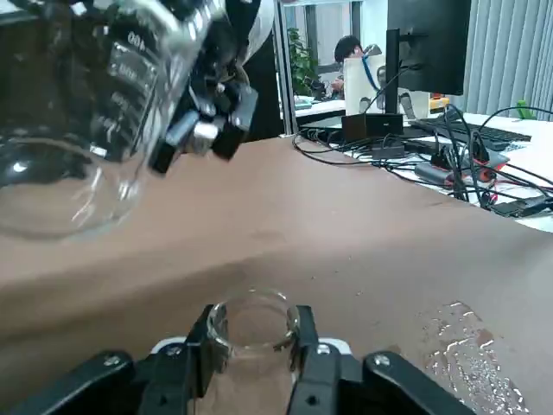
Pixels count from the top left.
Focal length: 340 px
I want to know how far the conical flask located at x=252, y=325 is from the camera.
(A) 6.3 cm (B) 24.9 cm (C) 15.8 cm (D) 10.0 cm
(C)
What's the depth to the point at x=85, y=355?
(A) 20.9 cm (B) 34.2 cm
(B)
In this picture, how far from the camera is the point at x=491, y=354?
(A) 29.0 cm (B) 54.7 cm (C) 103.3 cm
(A)
